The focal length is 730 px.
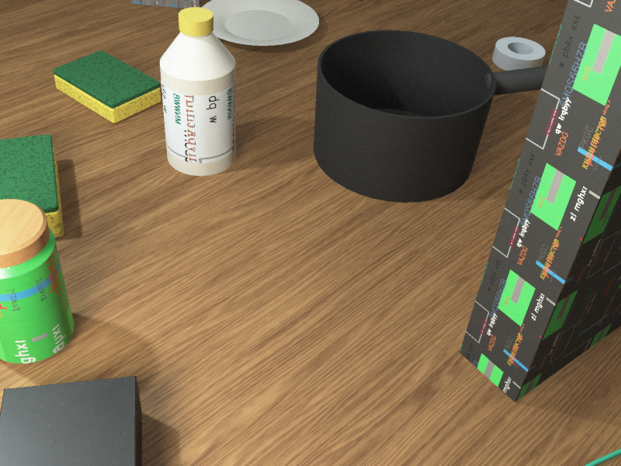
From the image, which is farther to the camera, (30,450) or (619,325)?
(619,325)

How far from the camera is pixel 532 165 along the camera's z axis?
430mm

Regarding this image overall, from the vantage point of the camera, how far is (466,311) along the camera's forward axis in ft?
1.935

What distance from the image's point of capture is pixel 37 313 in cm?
49.0

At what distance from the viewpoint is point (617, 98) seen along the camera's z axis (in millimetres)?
369

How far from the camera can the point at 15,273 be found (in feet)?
1.517

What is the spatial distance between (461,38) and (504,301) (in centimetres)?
56.6

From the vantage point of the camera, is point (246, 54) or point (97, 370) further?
point (246, 54)

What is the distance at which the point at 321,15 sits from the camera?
99.1 centimetres

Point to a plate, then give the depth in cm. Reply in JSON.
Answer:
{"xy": [262, 21], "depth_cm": 95.5}

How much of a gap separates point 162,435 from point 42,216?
0.166 meters

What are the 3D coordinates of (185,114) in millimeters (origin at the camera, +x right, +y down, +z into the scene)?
(-114, -107, 658)

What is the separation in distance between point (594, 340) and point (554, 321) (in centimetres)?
11.0

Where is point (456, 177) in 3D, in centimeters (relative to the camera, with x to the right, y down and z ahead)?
(13.9, -5.3, 69.5)

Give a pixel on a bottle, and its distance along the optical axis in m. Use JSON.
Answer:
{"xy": [199, 97], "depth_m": 0.645}

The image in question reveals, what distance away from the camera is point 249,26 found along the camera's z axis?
37.05 inches

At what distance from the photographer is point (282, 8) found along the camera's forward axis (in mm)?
979

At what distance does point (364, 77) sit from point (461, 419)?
0.404 meters

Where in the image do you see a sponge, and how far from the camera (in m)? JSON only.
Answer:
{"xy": [107, 85], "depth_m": 0.769}

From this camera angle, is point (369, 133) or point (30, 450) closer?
point (30, 450)
